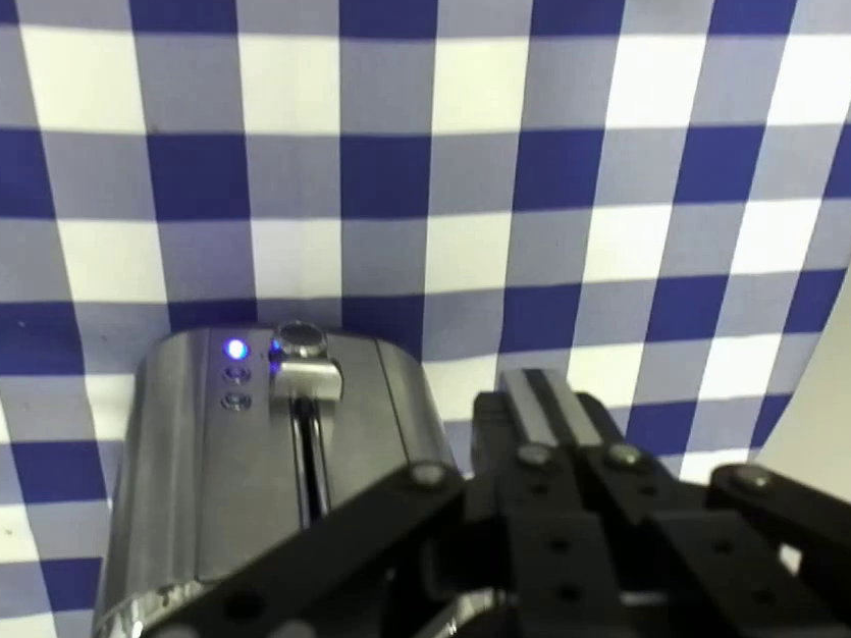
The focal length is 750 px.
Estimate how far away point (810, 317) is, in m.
0.437
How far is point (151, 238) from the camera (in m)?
0.356
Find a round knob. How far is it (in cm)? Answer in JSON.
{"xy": [299, 340], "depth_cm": 33.1}
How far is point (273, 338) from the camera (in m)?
0.335
